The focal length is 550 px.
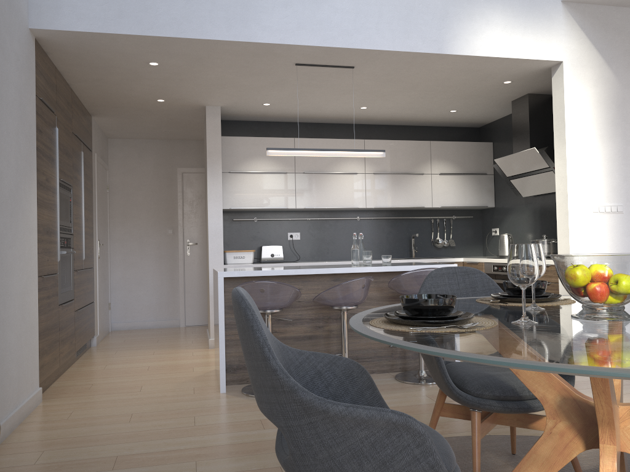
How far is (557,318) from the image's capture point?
5.25ft

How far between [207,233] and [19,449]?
3416 millimetres

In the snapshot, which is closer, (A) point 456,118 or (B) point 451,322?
(B) point 451,322

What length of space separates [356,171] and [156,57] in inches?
108

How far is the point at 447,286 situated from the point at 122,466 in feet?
5.69

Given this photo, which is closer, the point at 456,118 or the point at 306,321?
the point at 306,321

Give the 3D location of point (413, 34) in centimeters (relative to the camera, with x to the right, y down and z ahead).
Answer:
(76, -156, 422)

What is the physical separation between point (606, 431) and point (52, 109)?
415 cm

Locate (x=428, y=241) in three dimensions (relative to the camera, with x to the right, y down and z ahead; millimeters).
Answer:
(1412, 73, 6788)

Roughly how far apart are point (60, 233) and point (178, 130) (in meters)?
2.70

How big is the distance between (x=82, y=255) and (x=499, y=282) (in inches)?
161

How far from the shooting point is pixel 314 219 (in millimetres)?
6419

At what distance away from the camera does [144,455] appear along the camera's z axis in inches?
106

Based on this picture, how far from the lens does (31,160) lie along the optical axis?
362 cm

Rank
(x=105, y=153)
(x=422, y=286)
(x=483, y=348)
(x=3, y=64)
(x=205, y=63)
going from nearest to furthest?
(x=483, y=348) → (x=422, y=286) → (x=3, y=64) → (x=205, y=63) → (x=105, y=153)

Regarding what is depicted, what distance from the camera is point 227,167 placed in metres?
5.94

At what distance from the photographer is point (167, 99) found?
5359mm

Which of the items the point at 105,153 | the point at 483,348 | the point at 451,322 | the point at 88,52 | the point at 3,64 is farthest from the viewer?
the point at 105,153

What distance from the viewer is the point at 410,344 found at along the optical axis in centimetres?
122

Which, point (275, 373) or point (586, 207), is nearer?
point (275, 373)

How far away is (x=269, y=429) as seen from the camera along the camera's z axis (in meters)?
3.02

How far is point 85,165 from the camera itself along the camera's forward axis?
18.1 feet

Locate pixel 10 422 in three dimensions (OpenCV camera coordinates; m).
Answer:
(-1.71, 1.05, 3.06)
